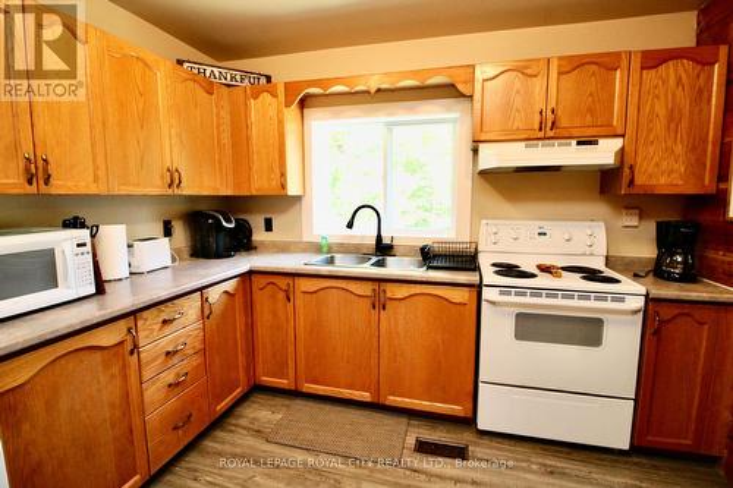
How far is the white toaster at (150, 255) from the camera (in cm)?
193.0
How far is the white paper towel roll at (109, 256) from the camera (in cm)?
170.8
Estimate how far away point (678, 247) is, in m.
1.79
